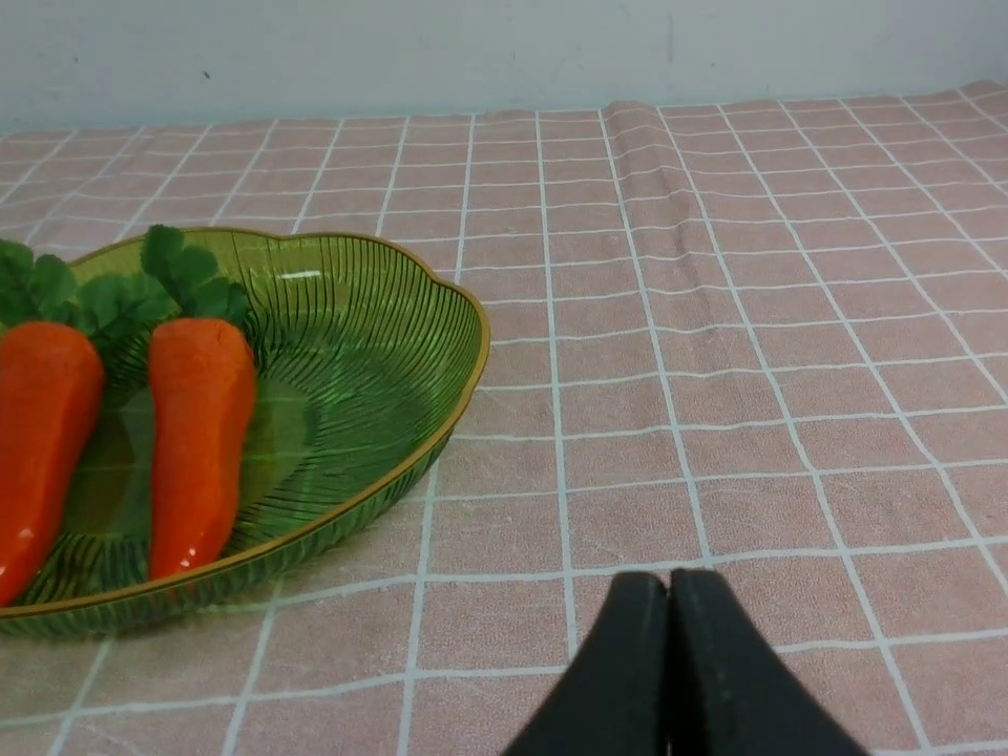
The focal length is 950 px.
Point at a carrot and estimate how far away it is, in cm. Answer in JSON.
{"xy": [203, 369], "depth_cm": 36.3}
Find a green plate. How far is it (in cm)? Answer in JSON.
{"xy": [366, 332], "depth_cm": 43.5}
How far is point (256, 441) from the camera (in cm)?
38.6
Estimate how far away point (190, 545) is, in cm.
30.7
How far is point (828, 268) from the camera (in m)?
0.512
